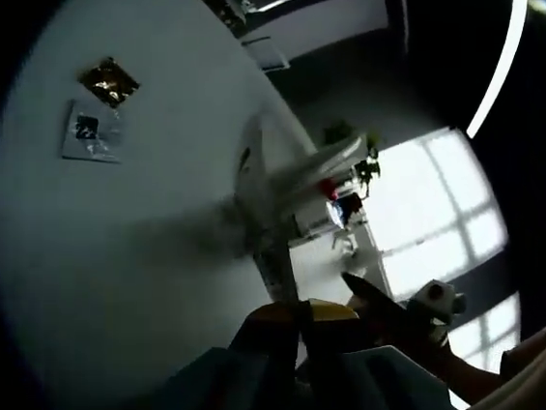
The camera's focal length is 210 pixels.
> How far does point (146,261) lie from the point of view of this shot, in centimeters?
13.3
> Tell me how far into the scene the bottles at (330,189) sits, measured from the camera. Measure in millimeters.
246
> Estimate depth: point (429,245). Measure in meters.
1.711
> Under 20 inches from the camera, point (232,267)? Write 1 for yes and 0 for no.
1
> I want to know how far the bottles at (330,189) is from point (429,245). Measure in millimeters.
2227
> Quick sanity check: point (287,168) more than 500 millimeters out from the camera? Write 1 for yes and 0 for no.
0
